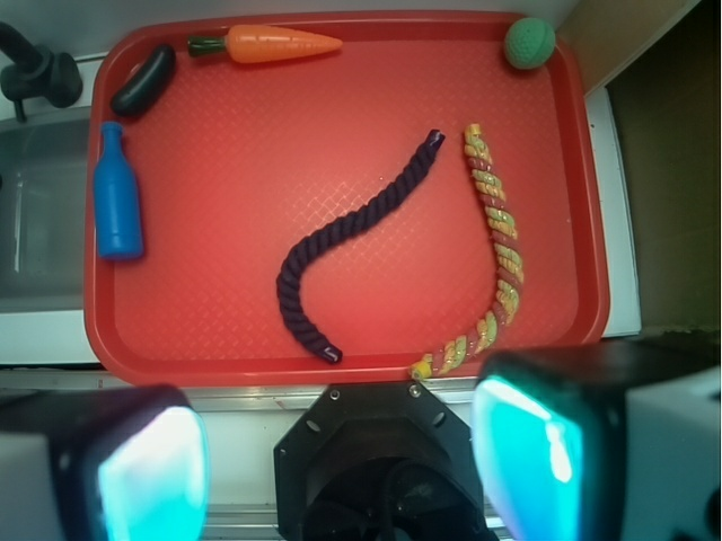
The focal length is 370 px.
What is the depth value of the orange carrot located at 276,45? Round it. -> 12 inches
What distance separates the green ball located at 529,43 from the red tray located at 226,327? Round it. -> 13 inches
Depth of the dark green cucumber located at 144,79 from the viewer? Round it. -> 11 inches
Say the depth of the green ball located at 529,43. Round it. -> 11 inches
